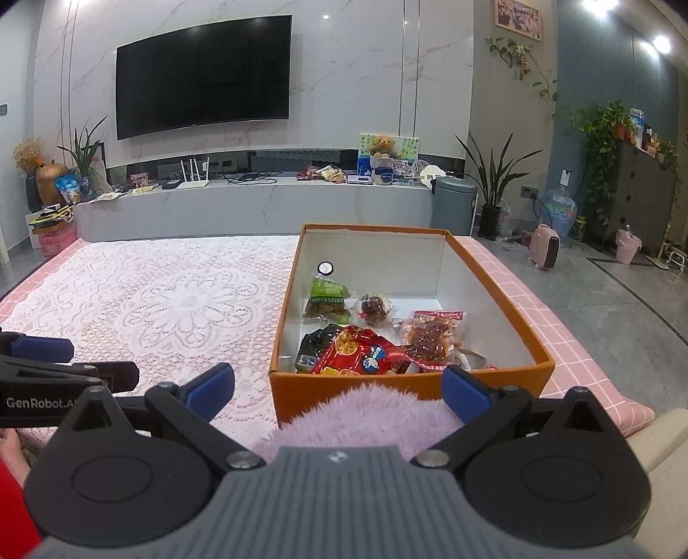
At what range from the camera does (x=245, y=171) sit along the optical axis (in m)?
1.963

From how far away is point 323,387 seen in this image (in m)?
0.194

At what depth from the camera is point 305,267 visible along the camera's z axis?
1.547ft

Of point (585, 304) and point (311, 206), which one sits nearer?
point (585, 304)

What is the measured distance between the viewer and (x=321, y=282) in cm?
43.5

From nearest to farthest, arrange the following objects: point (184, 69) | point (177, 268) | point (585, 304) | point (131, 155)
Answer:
point (177, 268), point (585, 304), point (184, 69), point (131, 155)

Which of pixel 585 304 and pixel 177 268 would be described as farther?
pixel 585 304

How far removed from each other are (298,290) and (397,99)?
1880 mm

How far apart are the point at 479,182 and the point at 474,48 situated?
979 mm

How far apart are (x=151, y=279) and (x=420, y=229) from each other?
1.582ft

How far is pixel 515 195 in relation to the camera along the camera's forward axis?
6.830 feet

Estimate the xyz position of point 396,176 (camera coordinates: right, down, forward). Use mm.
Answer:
(353, -691, 1856)

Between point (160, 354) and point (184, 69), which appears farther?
point (184, 69)

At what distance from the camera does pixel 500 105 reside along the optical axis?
1754 mm

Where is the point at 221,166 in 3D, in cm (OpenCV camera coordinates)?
(-75.5, -80.5, 188.2)

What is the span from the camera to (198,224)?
1.817 meters

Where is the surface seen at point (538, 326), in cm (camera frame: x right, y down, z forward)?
(31.5, 5.6, 43.6)

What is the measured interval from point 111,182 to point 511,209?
300.2 cm

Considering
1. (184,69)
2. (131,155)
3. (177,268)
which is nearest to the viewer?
(177,268)

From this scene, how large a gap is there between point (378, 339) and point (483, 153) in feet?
6.895

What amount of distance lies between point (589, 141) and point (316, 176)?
2.187 m

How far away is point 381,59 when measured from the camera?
160.2 centimetres

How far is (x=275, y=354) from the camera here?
205mm
